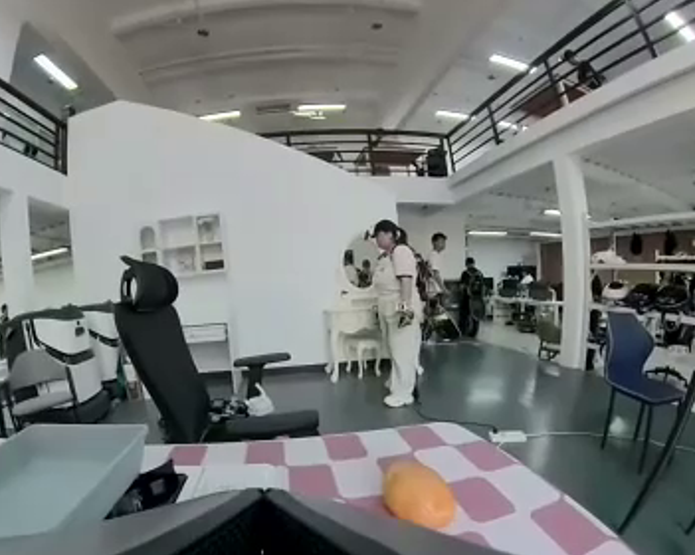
For the log: distance between pixel (398, 117) and the fruit at (420, 494)?

Approximately 9.19 metres

